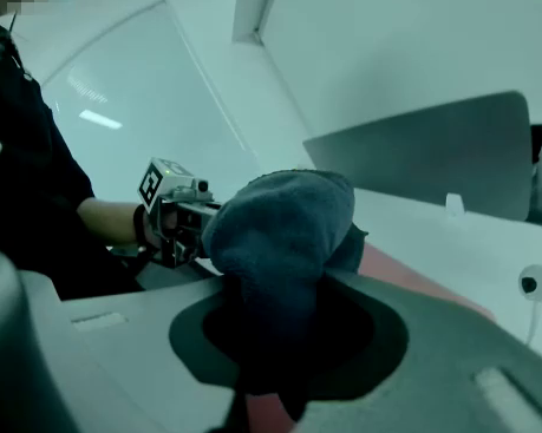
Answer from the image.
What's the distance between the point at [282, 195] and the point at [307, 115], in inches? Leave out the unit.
36
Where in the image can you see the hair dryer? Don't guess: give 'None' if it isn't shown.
None
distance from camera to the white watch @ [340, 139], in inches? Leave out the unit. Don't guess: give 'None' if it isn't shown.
None
